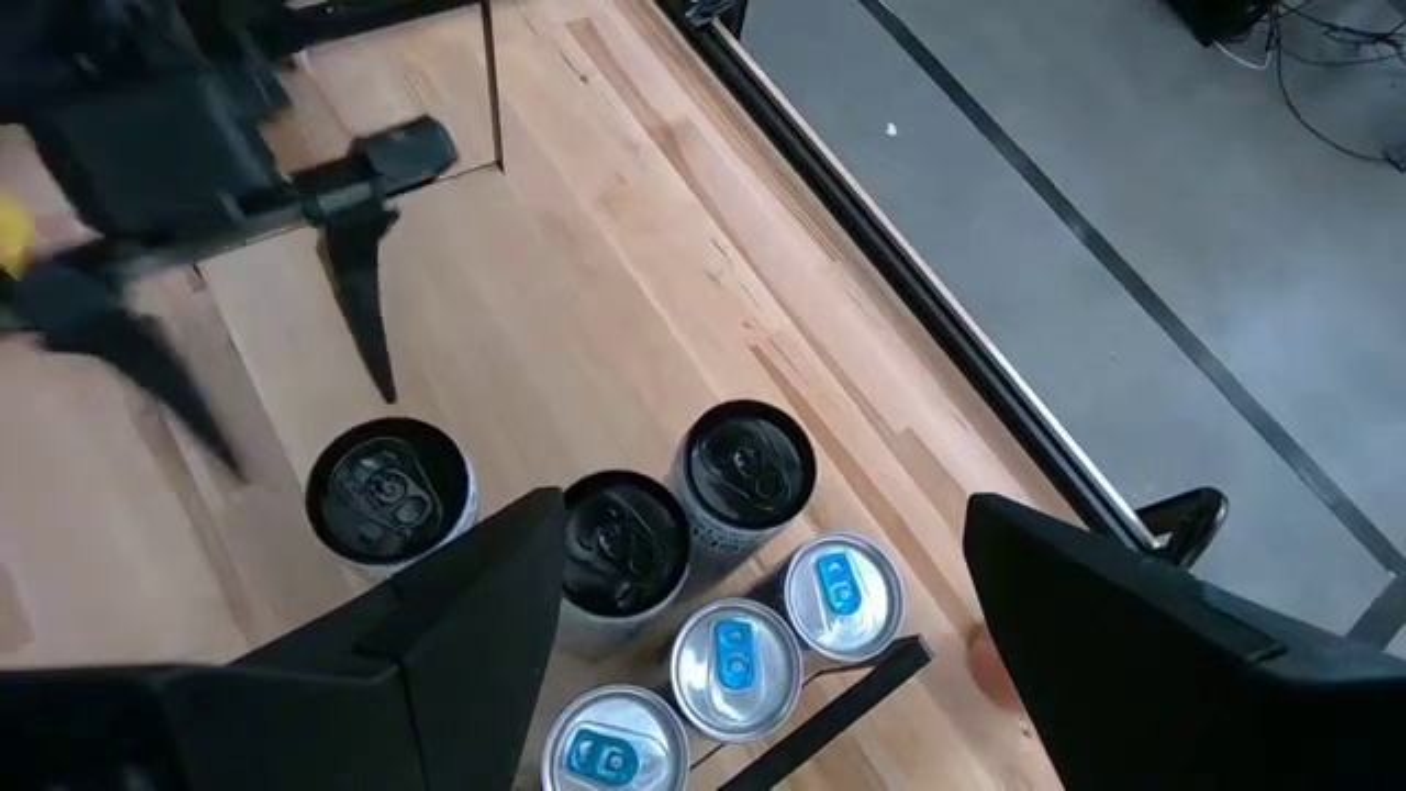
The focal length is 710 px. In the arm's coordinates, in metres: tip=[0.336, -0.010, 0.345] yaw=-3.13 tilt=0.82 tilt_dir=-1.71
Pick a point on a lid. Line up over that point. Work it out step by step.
Lid: pixel (734, 662)
Where the gripper would land: (671, 646)
Error right in the image: about 0.025 m
Error up in the image: about -0.005 m
Image right, in the arm's axes = (cos(yaw), sin(yaw)) = (cos(-3.13), sin(-3.13)) = (-1.000, -0.012)
Image up, in the arm's axes = (-sin(yaw), cos(yaw)) = (0.012, -1.000)
Move = error right * image right + error up * image up = 0.025 * (-1.000, -0.012) + (-0.005) * (0.012, -1.000) = (-0.025, 0.005) m
New position = tip + move = (0.336, -0.010) + (-0.025, 0.005) = (0.311, -0.005) m
Length of the move = sqrt((-0.025)^2 + 0.005^2) = 0.025 m
Lined up before the move (within 0.02 m)? 0.025 >= 0.02, so no
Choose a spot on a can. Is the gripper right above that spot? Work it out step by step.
Can: pixel (618, 739)
Where the gripper would land: (671, 646)
Error right in the image: about -0.018 m
Error up in the image: about -0.032 m
Image right, in the arm's axes = (cos(yaw), sin(yaw)) = (cos(-3.13), sin(-3.13)) = (-1.000, -0.012)
Image up, in the arm's axes = (-sin(yaw), cos(yaw)) = (0.012, -1.000)
Move = error right * image right + error up * image up = -0.018 * (-1.000, -0.012) + (-0.032) * (0.012, -1.000) = (0.018, 0.032) m
New position = tip + move = (0.336, -0.010) + (0.018, 0.032) = (0.354, 0.022) m
Length of the move = sqrt(0.018^2 + 0.032^2) = 0.037 m
Lined up (within 0.02 m)? 0.037 >= 0.02, so no
